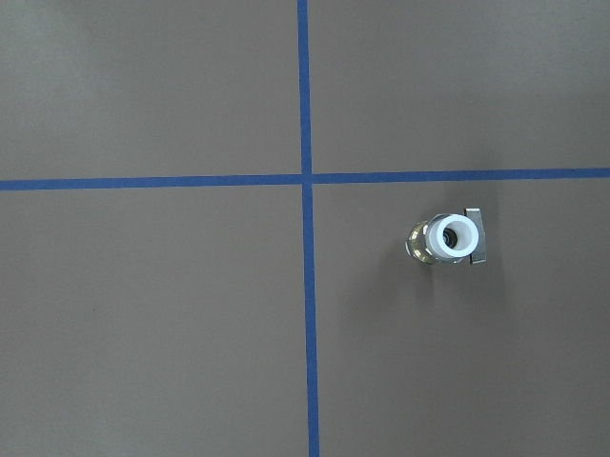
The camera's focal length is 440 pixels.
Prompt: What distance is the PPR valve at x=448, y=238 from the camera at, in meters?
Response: Approximately 0.376 m.

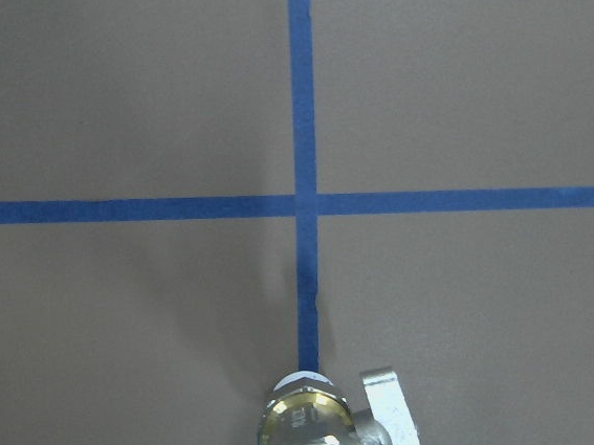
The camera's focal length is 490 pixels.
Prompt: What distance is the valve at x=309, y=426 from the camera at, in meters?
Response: Approximately 0.175 m.

